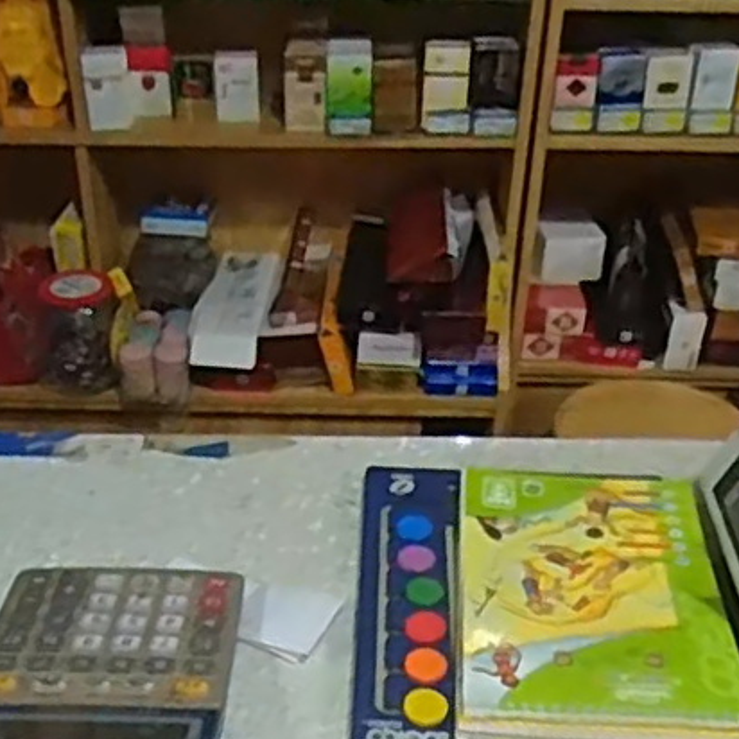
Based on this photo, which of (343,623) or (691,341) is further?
(691,341)

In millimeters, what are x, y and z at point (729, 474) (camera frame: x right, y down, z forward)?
(250, 74, 734)

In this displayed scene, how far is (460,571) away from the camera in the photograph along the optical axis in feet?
2.32

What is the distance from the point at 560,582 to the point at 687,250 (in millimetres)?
1018

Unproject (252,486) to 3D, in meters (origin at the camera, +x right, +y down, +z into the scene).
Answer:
(-0.094, 0.094, 0.825)

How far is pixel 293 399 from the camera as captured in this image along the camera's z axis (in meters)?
1.57

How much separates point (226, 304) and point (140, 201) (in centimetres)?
25.7

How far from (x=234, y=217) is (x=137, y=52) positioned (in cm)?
38.2

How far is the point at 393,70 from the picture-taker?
1435mm

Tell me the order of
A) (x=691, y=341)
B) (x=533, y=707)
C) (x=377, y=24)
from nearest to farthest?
1. (x=533, y=707)
2. (x=377, y=24)
3. (x=691, y=341)

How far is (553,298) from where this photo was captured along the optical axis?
66.58 inches

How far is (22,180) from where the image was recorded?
1.75 meters

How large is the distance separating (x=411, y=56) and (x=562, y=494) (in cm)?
83.3

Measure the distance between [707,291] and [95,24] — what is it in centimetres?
95.9

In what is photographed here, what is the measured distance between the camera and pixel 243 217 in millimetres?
1831

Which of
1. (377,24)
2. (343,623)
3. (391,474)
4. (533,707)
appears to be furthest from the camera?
(377,24)

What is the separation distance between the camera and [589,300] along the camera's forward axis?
1.67m

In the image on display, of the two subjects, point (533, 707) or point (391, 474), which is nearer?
point (533, 707)

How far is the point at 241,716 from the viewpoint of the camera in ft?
2.05

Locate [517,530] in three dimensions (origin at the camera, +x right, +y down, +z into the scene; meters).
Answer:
(0.105, 0.114, 0.738)

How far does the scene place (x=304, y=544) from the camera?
30.18 inches

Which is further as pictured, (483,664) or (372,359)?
(372,359)

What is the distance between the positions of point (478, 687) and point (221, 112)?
1092 mm
